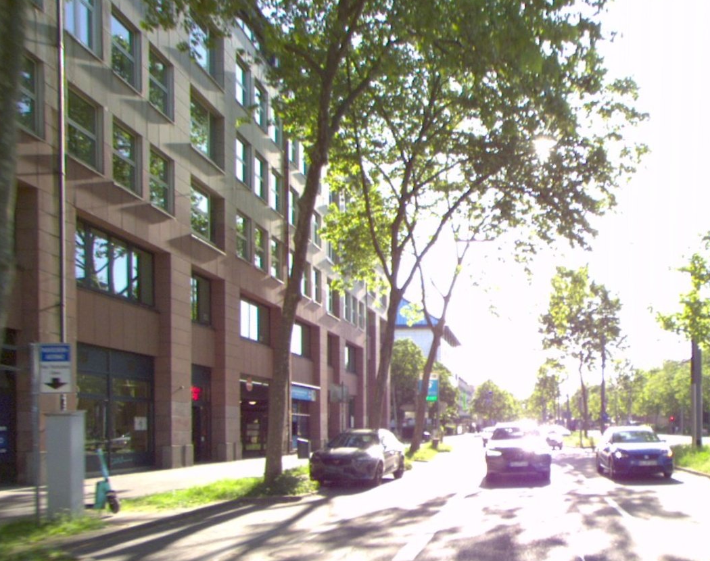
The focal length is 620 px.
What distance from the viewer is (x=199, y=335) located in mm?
25730

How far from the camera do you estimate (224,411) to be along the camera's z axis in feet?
85.7

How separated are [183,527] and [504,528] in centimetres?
560

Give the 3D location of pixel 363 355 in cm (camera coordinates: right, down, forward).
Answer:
(85, 542, 4644)

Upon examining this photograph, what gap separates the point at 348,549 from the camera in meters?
8.32

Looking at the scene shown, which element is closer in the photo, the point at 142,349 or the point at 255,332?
the point at 142,349

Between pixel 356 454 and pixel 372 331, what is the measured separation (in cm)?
3452

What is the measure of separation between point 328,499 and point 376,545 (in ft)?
18.6

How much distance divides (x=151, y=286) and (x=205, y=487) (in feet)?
33.0

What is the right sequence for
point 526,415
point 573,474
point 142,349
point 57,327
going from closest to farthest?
point 573,474 < point 57,327 < point 526,415 < point 142,349

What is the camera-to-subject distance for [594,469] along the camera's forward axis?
15888mm

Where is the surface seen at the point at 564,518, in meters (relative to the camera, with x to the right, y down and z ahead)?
(3.08, 3.47, 8.34)

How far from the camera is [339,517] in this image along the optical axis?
1166 centimetres

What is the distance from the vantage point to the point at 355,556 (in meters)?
7.82

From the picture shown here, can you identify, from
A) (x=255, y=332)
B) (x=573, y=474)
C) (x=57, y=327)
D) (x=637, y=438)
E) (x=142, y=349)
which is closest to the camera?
(x=573, y=474)

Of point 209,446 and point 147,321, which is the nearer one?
point 147,321

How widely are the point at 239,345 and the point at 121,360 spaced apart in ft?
22.1

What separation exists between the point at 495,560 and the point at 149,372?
18.1 meters

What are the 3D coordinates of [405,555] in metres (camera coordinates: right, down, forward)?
(0.61, 3.52, 7.60)

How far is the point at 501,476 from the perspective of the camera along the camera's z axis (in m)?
18.7

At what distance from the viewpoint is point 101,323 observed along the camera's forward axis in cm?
2070

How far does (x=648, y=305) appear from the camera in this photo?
21.0m

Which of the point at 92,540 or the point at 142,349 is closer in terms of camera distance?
the point at 92,540
